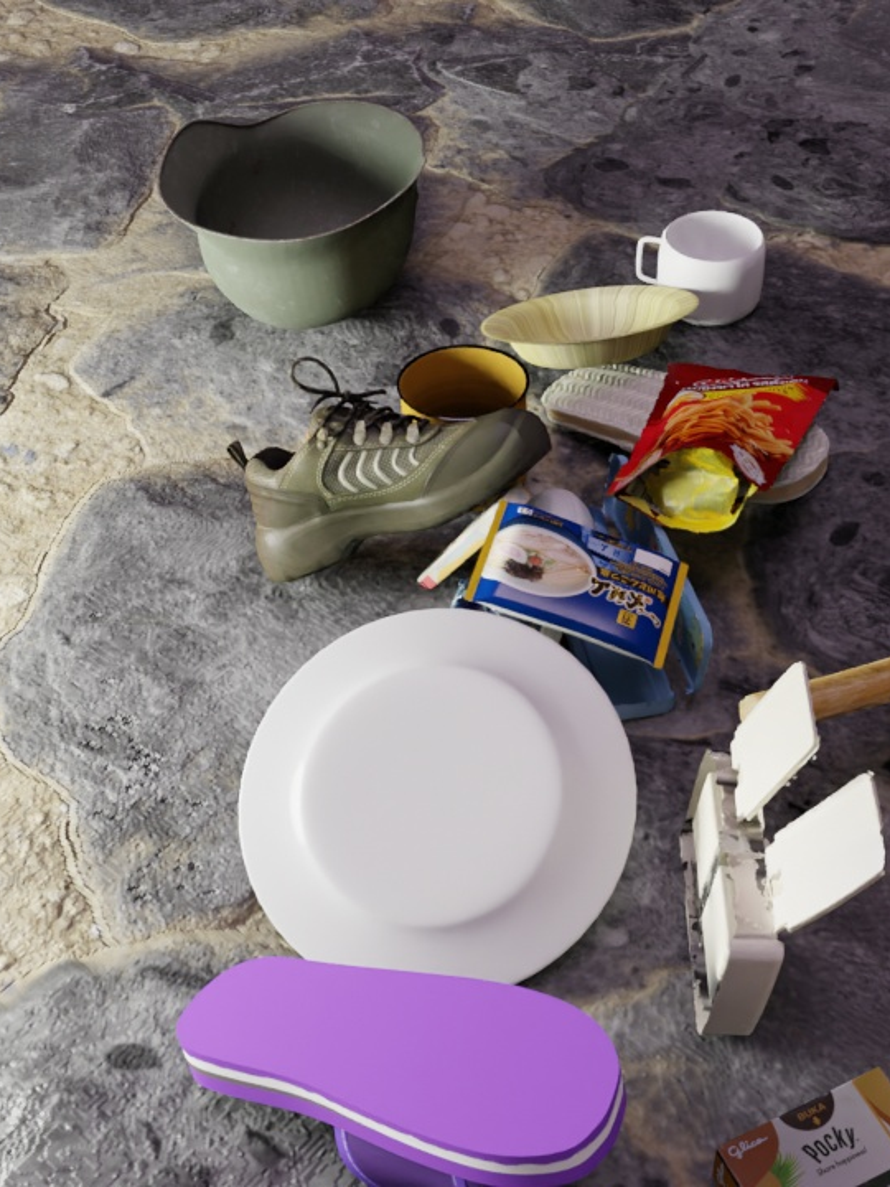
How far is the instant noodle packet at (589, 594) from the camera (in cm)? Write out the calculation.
Edge pixels: (483, 548), (677, 614)
True size across the view ≈ 13.4 cm
Size in pixels = √((677 − 483)² + (614 − 548)²) = 205 px
Focal length ≈ 1510 px
Depth = focal length × true size ÷ size in pixels = 1510 × 13.4 ÷ 205 = 98.7 cm
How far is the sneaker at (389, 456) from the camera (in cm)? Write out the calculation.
Edge pixels: (256, 546), (549, 433)
True size across the view ≈ 22.4 cm
Size in pixels = √((549 − 256)² + (546 − 433)²) = 314 px
Depth = focal length × true size ÷ size in pixels = 1510 × 22.4 ÷ 314 = 107.7 cm
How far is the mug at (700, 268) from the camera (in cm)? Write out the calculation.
Edge pixels: (634, 268), (764, 268)
True size across the view ≈ 11.7 cm
Size in pixels = 764 − 634 = 130 px
Depth = focal length × true size ÷ size in pixels = 1510 × 11.7 ÷ 130 = 135.9 cm
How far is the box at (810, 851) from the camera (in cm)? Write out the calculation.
Edge pixels: (801, 664), (700, 1033)
True size across the view ≈ 21.2 cm
Size in pixels = √((801 − 700)² + (1033 − 664)²) = 383 px
Depth = focal length × true size ÷ size in pixels = 1510 × 21.2 ÷ 383 = 83.6 cm
